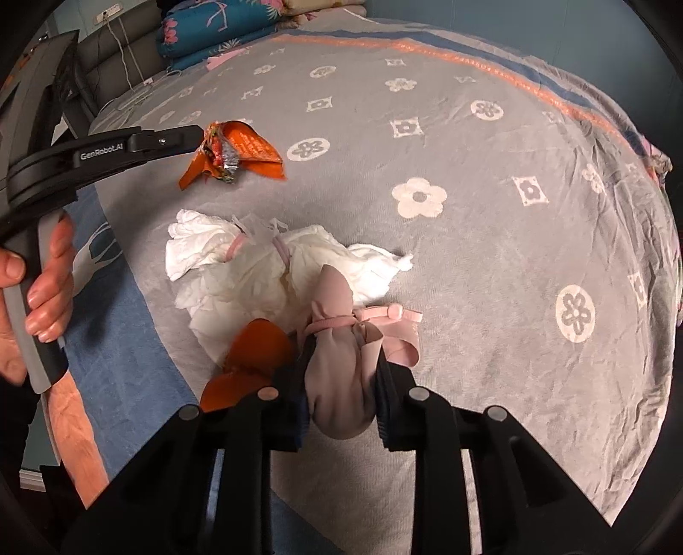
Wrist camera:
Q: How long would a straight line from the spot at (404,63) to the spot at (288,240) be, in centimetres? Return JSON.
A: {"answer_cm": 43.2}
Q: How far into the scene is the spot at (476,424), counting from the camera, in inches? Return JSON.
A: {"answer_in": 2.7}
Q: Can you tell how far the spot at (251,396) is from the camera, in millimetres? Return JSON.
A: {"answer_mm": 77}
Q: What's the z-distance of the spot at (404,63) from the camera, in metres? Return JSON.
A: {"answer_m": 0.343}
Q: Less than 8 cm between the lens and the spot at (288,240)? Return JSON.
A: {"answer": false}
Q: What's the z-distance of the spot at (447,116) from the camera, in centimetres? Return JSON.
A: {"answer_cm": 25.2}
